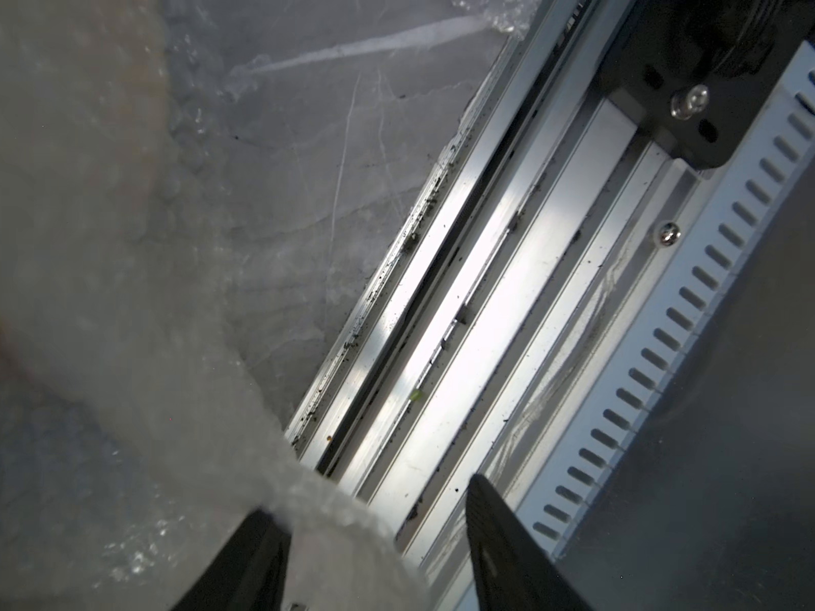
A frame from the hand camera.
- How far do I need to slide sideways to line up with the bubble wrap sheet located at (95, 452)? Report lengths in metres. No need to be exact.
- 0.11 meters left, roughly.
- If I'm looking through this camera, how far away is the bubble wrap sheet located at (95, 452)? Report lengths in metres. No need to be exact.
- About 0.14 meters from the camera.
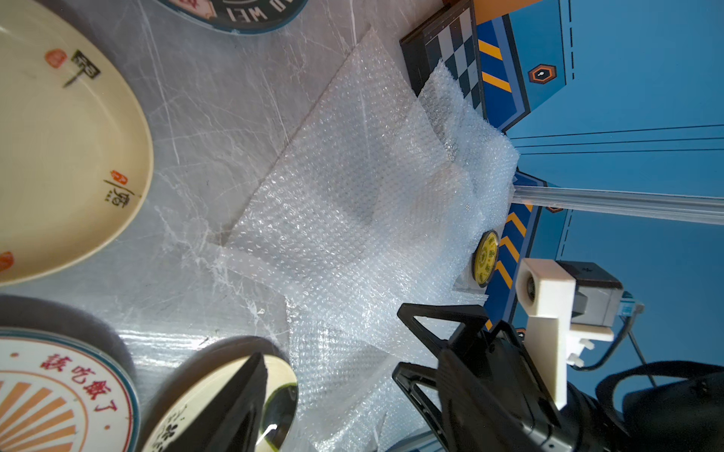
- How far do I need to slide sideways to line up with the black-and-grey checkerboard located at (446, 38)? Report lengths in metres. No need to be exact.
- 0.13 meters right, roughly.
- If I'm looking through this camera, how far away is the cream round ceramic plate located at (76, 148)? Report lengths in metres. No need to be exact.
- About 0.16 meters from the camera.
